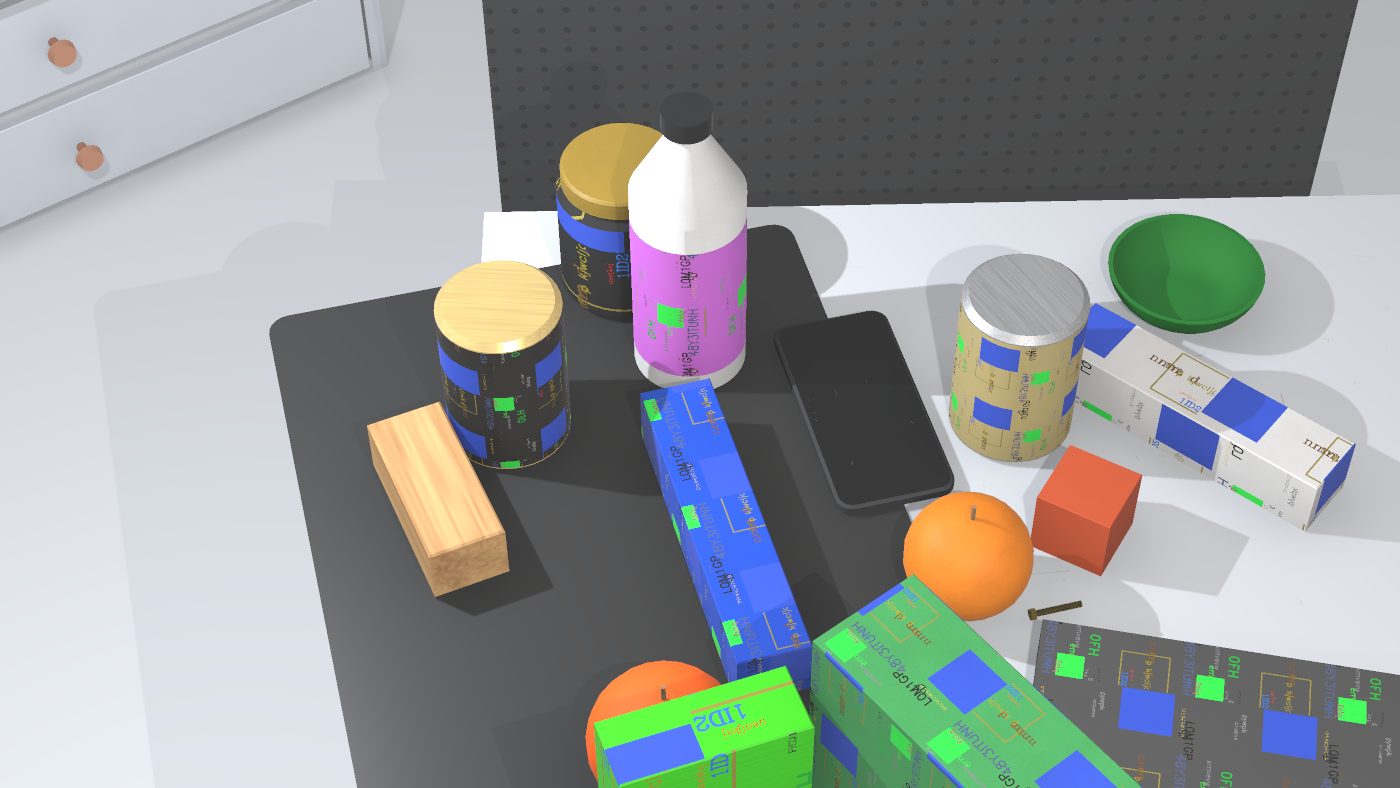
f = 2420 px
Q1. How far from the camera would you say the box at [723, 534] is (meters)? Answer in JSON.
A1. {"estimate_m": 1.36}

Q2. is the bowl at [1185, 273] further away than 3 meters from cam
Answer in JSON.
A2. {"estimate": false}

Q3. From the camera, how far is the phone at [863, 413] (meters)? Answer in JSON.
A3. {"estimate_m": 1.46}

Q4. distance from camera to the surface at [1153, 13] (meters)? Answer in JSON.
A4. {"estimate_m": 1.77}

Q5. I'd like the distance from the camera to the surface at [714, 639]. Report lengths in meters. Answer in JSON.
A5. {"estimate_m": 1.36}

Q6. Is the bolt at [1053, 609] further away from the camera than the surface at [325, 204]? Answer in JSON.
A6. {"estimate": false}

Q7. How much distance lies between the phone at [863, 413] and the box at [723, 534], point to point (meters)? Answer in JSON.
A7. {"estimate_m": 0.15}

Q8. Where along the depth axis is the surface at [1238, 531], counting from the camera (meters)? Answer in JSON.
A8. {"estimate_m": 1.41}

